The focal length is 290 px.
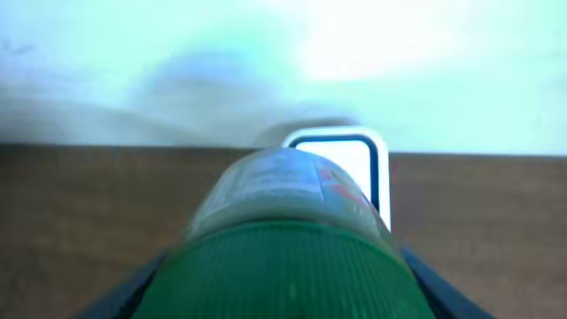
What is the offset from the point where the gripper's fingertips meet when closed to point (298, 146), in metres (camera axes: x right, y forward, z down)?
(0.014, 0.142, -0.045)

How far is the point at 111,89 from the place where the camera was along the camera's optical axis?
0.303 metres

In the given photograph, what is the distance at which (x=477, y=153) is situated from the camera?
277 millimetres

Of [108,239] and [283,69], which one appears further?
[108,239]

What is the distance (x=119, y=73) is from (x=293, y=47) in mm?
179

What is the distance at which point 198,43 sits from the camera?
0.232 metres

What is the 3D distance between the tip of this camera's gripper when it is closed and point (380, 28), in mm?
175

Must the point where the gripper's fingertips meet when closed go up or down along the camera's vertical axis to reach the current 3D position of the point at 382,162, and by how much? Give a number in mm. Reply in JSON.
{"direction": "up", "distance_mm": 32}

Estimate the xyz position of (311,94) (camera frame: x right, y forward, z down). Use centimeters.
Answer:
(2.8, 26.3, -5.9)

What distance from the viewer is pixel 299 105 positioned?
0.914 ft

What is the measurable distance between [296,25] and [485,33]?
126 millimetres

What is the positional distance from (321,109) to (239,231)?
0.222 metres

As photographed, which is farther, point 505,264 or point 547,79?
point 505,264

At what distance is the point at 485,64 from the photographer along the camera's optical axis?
208mm

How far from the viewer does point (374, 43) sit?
20.8cm

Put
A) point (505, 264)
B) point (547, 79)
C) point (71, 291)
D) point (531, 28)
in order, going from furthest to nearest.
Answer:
1. point (71, 291)
2. point (505, 264)
3. point (547, 79)
4. point (531, 28)

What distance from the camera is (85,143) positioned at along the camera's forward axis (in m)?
0.422

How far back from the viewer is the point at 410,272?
0.073m

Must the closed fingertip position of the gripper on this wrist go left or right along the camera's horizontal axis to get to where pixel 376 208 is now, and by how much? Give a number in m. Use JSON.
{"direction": "right", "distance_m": 0.068}

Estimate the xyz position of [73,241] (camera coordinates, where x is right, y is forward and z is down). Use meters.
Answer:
(-0.252, 0.346, 0.100)

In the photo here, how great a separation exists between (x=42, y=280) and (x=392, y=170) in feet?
1.352

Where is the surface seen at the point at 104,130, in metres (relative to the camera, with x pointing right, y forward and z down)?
(-0.236, 0.383, -0.038)

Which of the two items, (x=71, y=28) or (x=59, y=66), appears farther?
(x=59, y=66)

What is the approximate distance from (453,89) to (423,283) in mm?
214

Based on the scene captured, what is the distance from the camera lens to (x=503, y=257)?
0.233m

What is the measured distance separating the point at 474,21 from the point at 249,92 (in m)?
0.181

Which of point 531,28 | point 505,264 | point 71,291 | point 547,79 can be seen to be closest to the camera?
point 531,28
